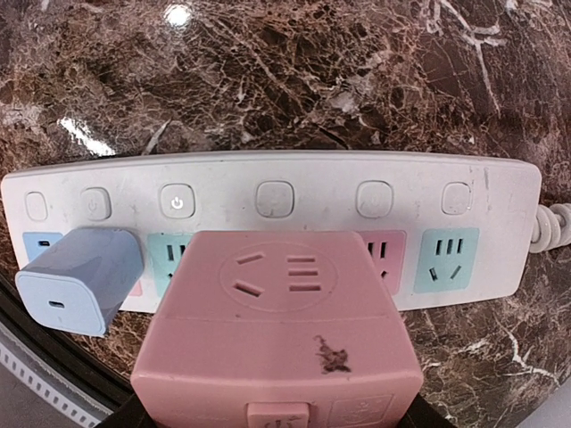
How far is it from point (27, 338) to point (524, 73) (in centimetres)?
42.3

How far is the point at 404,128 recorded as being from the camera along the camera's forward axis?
0.14m

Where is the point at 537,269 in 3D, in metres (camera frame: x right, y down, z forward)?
(0.197, 0.042, 0.171)

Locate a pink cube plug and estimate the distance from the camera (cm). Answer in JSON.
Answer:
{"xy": [285, 331], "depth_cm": 6.1}

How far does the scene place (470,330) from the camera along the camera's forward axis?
18.4 centimetres

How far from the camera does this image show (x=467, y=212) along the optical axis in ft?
0.41

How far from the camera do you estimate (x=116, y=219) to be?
0.419 feet

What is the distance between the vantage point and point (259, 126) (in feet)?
0.48

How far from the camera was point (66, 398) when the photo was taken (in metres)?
0.21

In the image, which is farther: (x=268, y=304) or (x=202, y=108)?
(x=202, y=108)

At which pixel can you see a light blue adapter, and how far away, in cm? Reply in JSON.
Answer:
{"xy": [76, 281], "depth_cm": 8.8}

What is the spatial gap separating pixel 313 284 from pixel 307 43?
117 mm

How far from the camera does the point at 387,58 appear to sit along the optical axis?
0.14 m

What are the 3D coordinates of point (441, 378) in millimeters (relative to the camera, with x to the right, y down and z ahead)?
(131, 131, 197)

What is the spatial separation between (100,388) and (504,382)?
36.8cm

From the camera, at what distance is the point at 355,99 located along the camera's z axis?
141 millimetres

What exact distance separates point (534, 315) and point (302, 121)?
0.24 meters

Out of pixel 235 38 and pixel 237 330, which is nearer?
pixel 237 330

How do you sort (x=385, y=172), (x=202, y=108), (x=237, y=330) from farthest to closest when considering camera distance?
1. (x=202, y=108)
2. (x=385, y=172)
3. (x=237, y=330)
